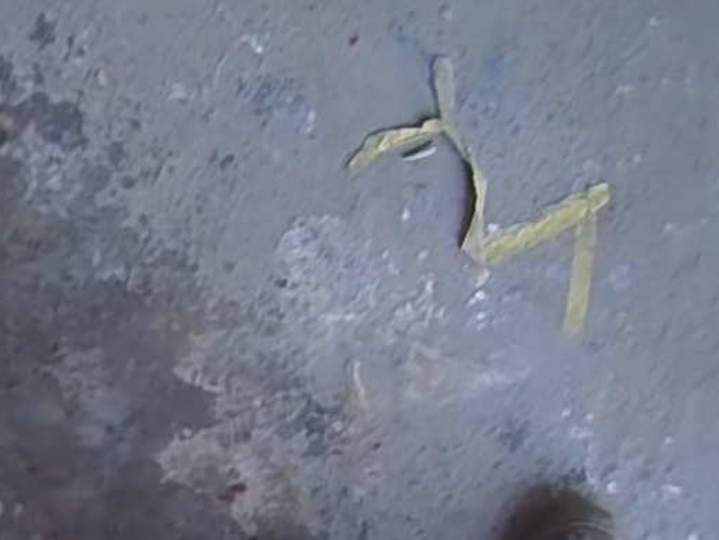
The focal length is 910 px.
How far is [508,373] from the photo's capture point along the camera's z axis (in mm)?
666

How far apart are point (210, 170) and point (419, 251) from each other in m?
0.165

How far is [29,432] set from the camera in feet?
2.325

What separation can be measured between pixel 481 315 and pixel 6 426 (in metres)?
0.377

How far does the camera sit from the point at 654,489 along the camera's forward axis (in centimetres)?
66.6

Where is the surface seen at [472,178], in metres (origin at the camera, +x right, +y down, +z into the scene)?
(0.080, -0.065, 0.643)

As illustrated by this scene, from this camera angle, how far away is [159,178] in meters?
0.678

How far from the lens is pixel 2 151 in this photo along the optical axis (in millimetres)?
689

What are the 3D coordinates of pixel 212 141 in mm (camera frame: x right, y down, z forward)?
(-108, -95, 671)

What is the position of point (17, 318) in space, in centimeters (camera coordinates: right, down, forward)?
(-26.1, 3.7, 70.1)

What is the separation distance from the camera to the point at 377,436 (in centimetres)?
67.9

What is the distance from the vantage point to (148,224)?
0.682m

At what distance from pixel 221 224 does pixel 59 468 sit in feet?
0.754

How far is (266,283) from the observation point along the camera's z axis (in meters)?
0.676

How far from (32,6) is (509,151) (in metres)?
0.366

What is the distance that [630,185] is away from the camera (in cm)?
64.3

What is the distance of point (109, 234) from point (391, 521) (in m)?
0.302

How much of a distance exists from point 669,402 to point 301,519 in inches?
11.40
